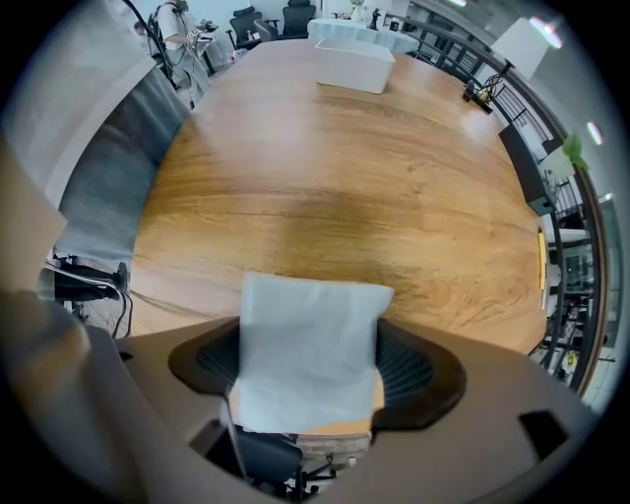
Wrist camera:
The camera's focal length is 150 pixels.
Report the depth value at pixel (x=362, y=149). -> approximately 16.0 centimeters
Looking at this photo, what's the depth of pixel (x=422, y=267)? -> approximately 13.9 centimeters
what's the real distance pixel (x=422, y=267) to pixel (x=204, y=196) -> approximately 26.5 centimeters
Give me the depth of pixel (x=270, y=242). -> approximately 14.4 centimeters
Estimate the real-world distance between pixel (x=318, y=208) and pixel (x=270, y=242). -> approximately 6.0 centimeters
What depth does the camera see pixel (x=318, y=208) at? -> approximately 14.9 centimeters
